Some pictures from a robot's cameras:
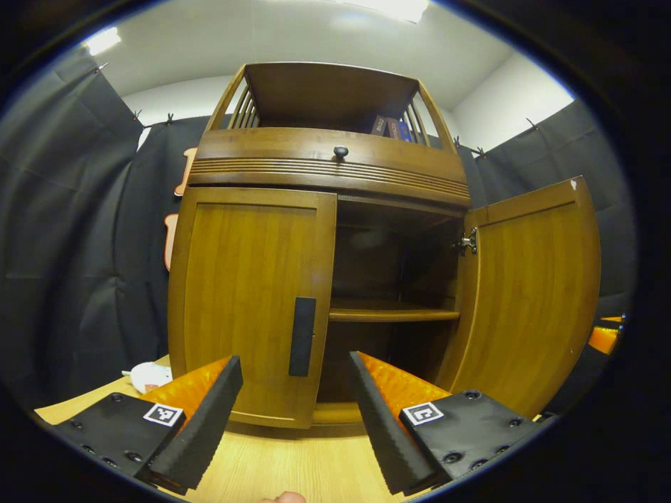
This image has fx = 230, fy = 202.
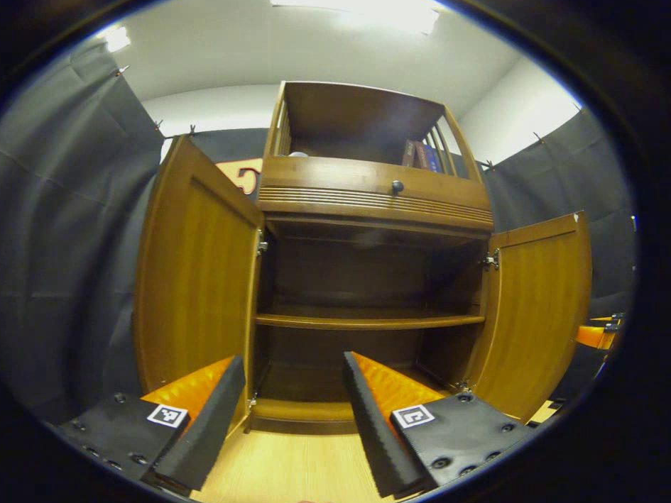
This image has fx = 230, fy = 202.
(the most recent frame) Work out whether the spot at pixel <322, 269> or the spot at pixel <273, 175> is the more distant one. the spot at pixel <322, 269>
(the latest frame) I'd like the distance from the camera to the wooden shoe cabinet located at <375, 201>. 0.462 meters
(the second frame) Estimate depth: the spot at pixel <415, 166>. 0.710 meters
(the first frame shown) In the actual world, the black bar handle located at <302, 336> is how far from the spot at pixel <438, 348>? 0.323 meters
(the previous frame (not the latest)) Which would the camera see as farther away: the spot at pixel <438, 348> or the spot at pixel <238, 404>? the spot at pixel <438, 348>
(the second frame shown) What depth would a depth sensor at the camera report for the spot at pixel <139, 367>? 0.116 meters
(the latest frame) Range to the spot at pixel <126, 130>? 0.571 meters
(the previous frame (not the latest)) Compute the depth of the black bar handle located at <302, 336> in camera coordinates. 0.311 meters
